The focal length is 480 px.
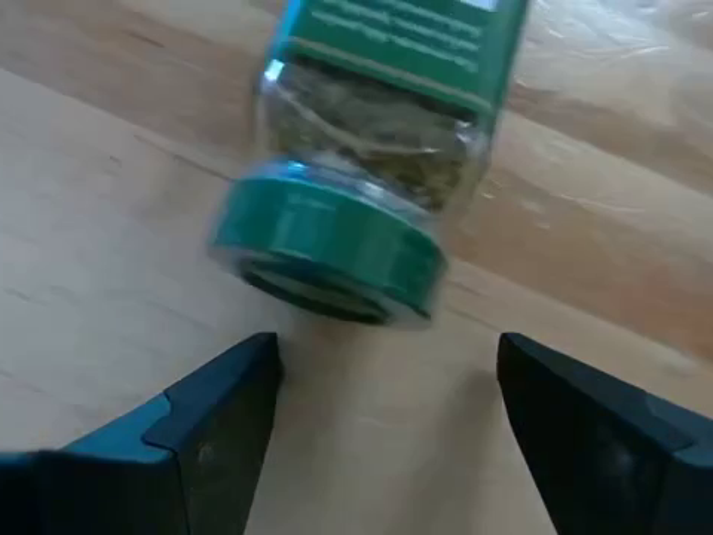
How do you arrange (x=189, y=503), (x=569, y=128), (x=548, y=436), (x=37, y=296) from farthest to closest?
1. (x=569, y=128)
2. (x=37, y=296)
3. (x=548, y=436)
4. (x=189, y=503)

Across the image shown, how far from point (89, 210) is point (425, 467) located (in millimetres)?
101

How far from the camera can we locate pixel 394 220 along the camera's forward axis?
76 mm

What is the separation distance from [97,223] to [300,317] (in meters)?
0.055

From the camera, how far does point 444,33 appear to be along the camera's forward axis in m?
0.083

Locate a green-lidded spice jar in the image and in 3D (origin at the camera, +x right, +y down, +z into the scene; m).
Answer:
[366, 164], at (0.002, -0.017, 0.082)

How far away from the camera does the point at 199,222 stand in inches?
4.63

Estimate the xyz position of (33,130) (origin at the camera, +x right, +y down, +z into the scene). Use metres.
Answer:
(-0.081, -0.035, 0.118)

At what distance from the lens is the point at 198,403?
70 millimetres

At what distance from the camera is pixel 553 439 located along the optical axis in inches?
3.29

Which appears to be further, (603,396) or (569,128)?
(569,128)

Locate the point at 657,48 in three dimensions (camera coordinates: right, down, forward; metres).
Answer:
(0.086, -0.063, 0.139)

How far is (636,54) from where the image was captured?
0.454ft

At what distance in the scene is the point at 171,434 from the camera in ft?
0.201

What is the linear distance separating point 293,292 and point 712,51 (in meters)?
0.140

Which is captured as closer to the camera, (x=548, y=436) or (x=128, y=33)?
(x=548, y=436)

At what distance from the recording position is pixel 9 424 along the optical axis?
0.104m

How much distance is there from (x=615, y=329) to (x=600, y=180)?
3.9 centimetres
